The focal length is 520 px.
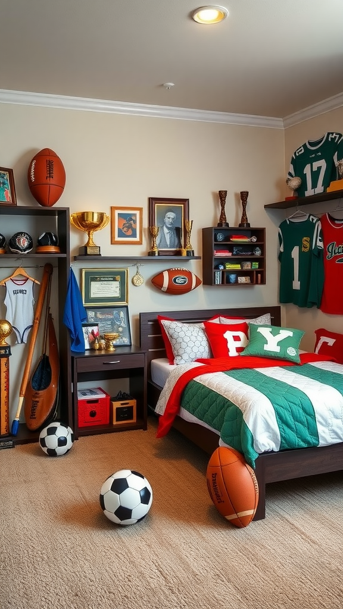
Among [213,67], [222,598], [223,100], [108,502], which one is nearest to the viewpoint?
[222,598]

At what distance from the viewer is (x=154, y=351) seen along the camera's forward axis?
458cm

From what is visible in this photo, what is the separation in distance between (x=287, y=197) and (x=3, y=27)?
285cm

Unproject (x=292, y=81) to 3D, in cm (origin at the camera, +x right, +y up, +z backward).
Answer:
(90, 166, -390)

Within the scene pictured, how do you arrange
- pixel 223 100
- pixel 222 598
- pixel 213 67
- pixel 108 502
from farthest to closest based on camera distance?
pixel 223 100, pixel 213 67, pixel 108 502, pixel 222 598

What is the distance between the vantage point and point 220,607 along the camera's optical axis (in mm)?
2033

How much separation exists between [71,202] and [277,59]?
1.91 m

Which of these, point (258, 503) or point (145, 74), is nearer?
point (258, 503)

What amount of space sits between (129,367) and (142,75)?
2.17 metres

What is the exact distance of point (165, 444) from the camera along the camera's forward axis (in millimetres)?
3889

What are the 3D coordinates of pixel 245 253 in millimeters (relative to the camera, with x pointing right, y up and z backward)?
(664, 460, -4730)

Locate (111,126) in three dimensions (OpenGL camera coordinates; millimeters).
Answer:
(-504, 1497, -4410)

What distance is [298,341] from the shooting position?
4.08 meters

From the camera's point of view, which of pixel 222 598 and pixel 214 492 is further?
pixel 214 492

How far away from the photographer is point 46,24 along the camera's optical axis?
2936mm

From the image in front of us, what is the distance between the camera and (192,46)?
3.26 m

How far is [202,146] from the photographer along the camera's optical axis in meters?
4.73

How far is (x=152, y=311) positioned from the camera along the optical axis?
4.62 meters

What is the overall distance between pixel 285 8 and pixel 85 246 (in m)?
2.24

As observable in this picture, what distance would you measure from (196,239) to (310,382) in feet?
6.45

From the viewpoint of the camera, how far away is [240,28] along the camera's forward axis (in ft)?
9.98

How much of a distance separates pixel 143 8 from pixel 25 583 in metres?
2.84

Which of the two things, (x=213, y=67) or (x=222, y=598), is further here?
(x=213, y=67)
